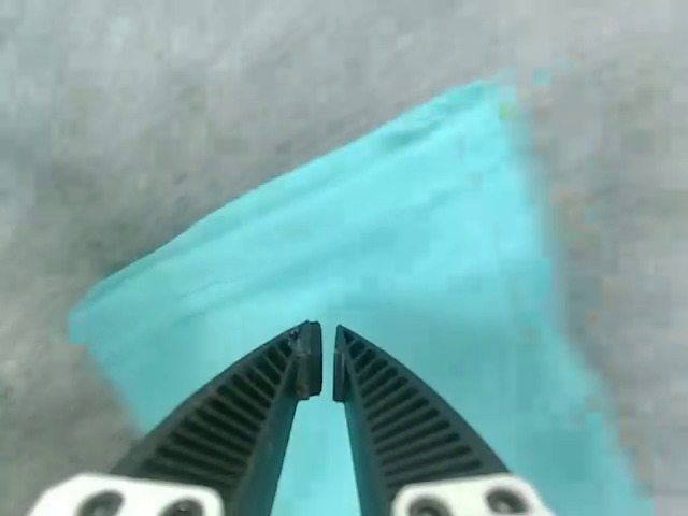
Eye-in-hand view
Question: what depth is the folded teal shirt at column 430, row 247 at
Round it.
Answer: ~7 inches

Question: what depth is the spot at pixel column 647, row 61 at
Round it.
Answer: ~6 inches

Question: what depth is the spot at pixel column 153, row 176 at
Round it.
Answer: ~6 inches

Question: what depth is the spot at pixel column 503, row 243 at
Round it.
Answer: ~7 inches

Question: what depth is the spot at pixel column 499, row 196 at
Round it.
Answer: ~7 inches

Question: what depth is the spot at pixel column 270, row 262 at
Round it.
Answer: ~7 inches

